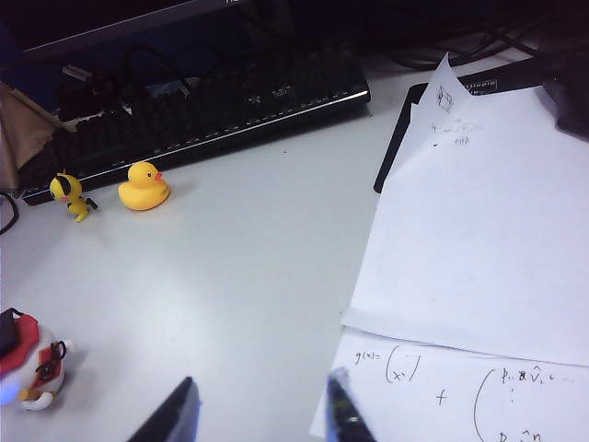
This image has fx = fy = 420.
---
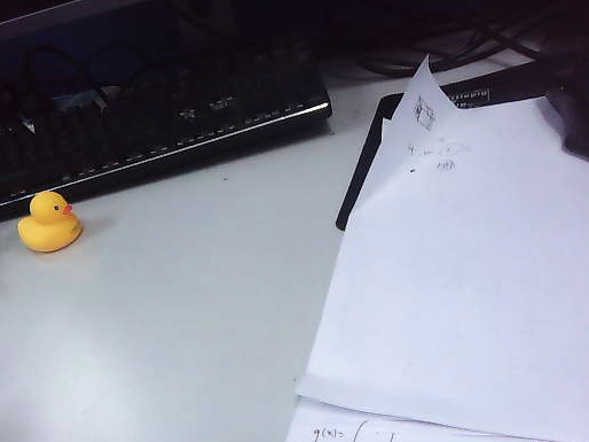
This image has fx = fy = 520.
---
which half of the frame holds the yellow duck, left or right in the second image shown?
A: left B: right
A
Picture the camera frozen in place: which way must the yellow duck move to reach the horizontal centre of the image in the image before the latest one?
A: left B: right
B
